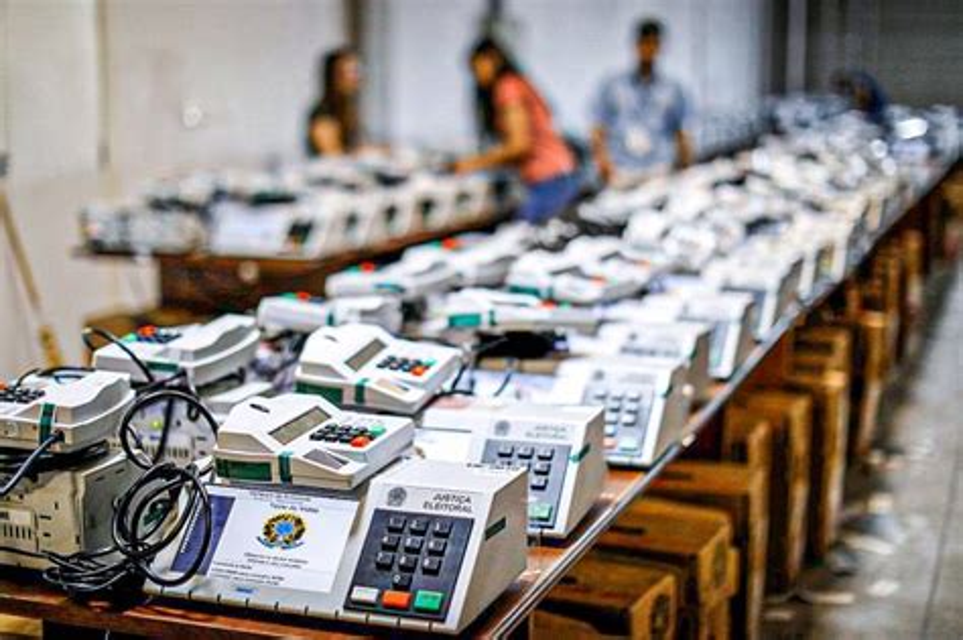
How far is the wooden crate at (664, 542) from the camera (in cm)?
318.0
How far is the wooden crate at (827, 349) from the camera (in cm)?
500.0
